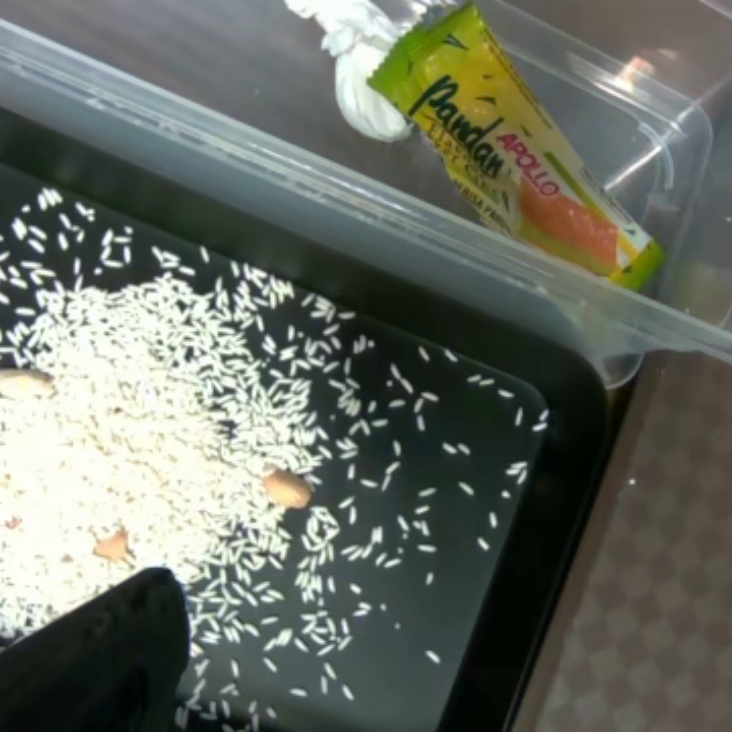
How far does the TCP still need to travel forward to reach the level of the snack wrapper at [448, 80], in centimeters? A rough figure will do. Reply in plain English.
For the fingertips to be even with the snack wrapper at [448, 80], the arm must advance 18 centimeters.

